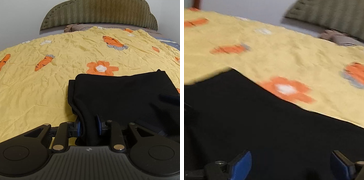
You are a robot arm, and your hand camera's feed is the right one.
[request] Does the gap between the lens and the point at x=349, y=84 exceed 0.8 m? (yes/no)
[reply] no
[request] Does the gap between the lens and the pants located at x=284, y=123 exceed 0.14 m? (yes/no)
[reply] yes
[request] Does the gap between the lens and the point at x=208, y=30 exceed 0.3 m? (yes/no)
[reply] yes
